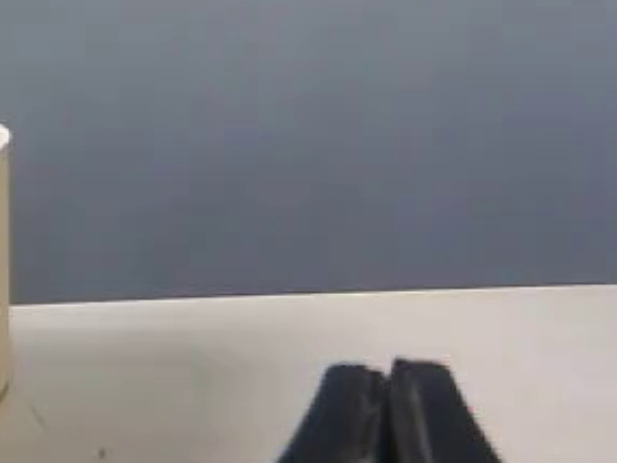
Q: distance between point (466, 396) and point (48, 257) (centimetres)? Answer in JSON.
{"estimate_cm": 52.5}
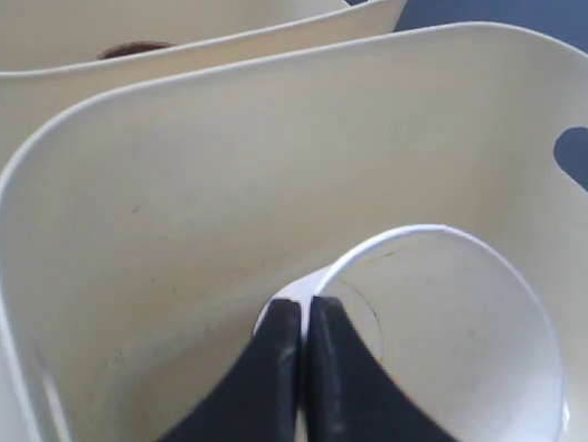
Q: distance between point (133, 375) and point (378, 112) (centimetres)? Answer in JSON.
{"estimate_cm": 16.5}
